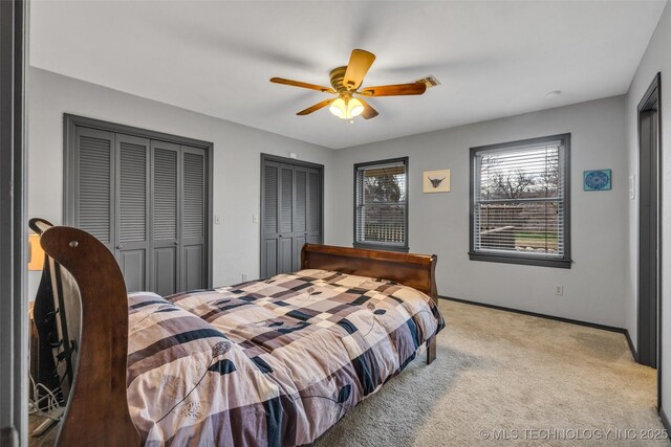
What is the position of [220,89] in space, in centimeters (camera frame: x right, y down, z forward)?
(-114, -134, 307)

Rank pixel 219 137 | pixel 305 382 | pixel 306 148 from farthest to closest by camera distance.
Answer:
pixel 306 148 > pixel 219 137 > pixel 305 382

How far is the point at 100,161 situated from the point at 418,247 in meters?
4.08

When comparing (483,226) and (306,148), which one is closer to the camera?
(483,226)

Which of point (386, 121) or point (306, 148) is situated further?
point (306, 148)

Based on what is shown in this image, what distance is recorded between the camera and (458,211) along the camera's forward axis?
428 centimetres

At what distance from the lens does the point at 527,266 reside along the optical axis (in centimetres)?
374

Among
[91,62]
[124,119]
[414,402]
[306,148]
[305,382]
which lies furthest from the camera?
[306,148]

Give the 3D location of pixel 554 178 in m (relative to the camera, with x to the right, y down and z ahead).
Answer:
(2.57, -0.53, 3.62)

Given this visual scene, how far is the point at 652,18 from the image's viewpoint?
6.40ft

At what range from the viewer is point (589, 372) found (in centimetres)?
242

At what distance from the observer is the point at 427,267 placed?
2529mm

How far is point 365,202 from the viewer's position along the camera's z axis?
545 centimetres

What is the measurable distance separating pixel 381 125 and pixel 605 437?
3.69m

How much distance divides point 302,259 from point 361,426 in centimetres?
191

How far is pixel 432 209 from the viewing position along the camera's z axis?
4539mm

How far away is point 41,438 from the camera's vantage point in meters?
1.57

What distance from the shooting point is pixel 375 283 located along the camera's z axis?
8.78ft

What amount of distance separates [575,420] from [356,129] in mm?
3822

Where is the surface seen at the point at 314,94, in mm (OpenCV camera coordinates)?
(-223, -1335, 3191)

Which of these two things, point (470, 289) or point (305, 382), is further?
point (470, 289)

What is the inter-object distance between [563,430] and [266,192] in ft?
13.2

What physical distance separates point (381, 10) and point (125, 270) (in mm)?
3336
